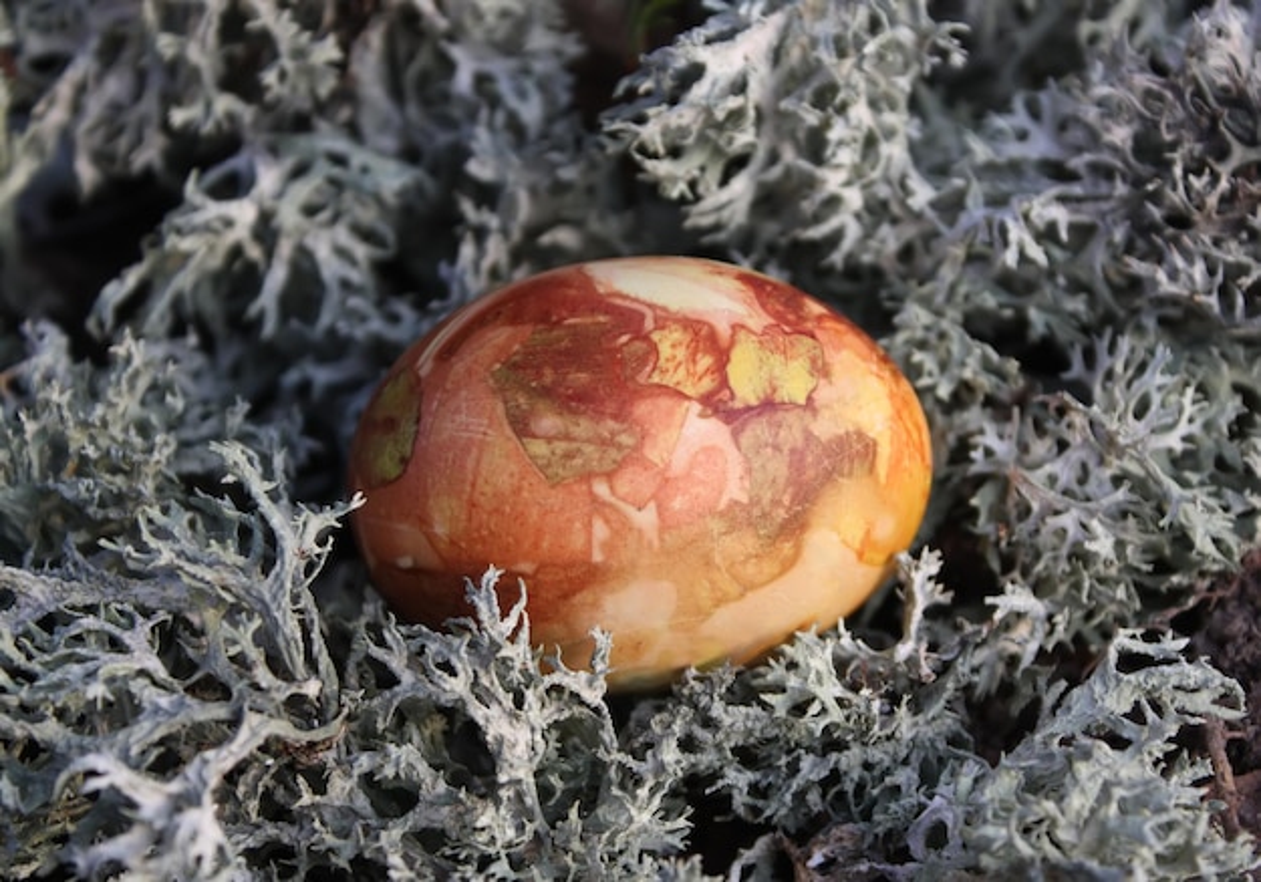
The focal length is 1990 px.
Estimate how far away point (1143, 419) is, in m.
0.21
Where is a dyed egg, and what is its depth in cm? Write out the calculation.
Location: (641, 464)
Edge pixels: (351, 464), (927, 464)
Size in the image = 927 - 351 = 576 px
Real size: about 5.6 cm
Distance from the camera = focal length * real size / size in the image = 1990 * 5.6 / 576 = 19.3 cm
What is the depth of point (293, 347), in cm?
23.9
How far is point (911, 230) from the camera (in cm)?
22.6
